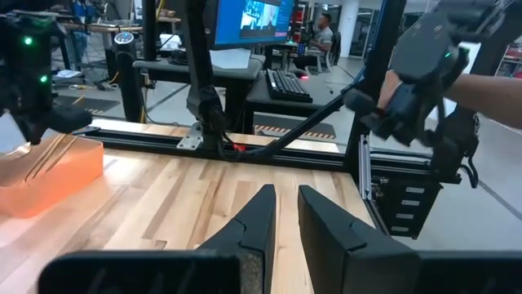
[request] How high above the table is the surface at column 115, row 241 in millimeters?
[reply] 0 mm
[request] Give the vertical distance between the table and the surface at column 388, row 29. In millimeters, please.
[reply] 330 mm
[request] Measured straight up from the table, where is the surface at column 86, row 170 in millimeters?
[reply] 30 mm
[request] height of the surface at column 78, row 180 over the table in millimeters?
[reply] 18 mm
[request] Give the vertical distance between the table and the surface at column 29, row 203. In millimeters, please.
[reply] 28 mm
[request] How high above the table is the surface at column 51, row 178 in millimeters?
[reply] 51 mm
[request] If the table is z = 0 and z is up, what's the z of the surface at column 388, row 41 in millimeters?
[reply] 308 mm
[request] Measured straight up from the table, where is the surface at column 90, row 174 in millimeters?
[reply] 15 mm
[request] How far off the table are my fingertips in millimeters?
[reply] 270 mm
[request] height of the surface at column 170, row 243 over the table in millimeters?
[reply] 0 mm
